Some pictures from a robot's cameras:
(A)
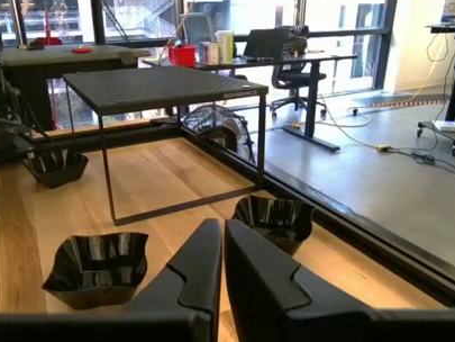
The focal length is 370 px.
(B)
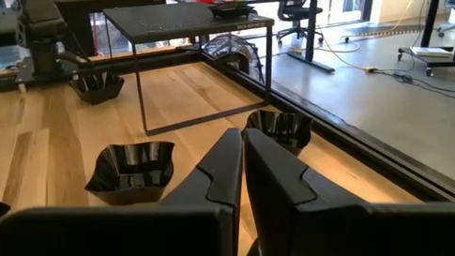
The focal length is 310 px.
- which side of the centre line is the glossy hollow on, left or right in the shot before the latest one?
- Left
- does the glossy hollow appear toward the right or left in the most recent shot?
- Left
